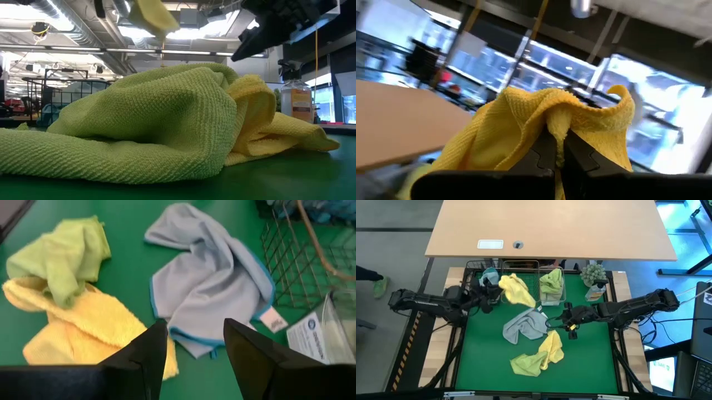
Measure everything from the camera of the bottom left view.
Input: How far are you from the green towel at 61,253? Measure from the fingertips. Measure in cm.
Output: 20.6 centimeters.
Input: does the gripper need to shift left to line up with the loose blue-grey towel at 211,283
Output: No.
Input: If the end effector travels 32 centimeters straight along where it's pointed, does it stop short of the loose blue-grey towel at 211,283?
Output: No.
